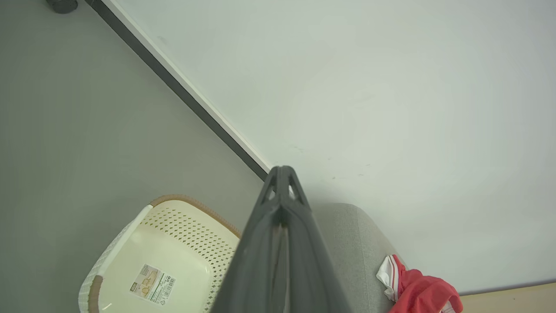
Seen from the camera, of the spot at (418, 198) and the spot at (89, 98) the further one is the spot at (418, 198).
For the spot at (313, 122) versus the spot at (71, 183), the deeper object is the spot at (313, 122).
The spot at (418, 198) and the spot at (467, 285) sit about 919 mm from each other.
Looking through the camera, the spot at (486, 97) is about 535 mm away.
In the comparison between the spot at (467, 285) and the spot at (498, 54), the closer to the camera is the spot at (498, 54).
